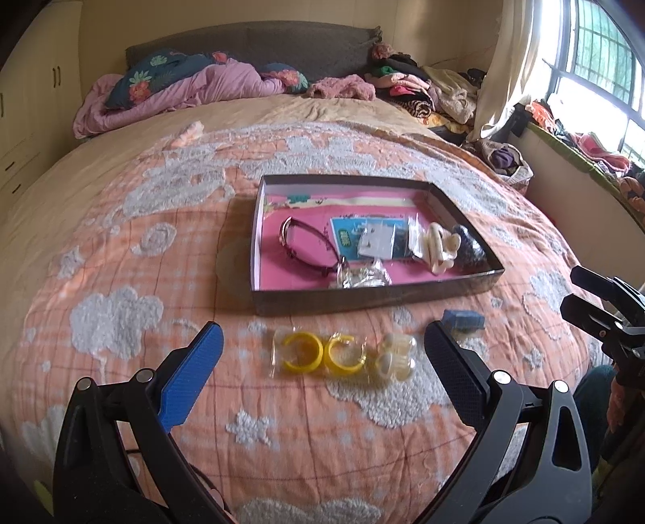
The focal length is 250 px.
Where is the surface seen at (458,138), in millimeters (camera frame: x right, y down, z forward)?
(993, -867, 1466)

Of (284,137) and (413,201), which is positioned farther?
(284,137)

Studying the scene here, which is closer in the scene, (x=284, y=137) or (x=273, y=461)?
(x=273, y=461)

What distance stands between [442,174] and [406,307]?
1.447ft

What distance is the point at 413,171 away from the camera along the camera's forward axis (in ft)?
1.721

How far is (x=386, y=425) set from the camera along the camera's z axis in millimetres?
169

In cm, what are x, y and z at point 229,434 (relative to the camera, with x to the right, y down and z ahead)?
(-7.4, 14.2, 15.1)

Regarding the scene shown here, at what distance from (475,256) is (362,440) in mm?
259

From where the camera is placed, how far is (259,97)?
1194 mm

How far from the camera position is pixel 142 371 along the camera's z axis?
6.2 centimetres

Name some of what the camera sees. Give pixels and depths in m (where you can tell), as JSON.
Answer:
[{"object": "shallow tray", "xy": [375, 300], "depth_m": 0.239}, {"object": "bed", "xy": [121, 250], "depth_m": 0.272}, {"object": "dark bangle", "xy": [311, 246]}, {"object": "clear clip", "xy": [393, 357]}]

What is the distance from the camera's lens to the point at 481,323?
0.218 meters

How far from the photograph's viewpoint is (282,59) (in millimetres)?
1441

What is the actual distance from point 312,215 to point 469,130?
68.93 inches

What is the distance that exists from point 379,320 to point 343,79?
156.0 cm

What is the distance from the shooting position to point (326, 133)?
26.14 inches

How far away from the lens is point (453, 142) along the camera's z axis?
1.494 meters

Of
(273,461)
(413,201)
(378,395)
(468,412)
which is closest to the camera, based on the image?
(468,412)
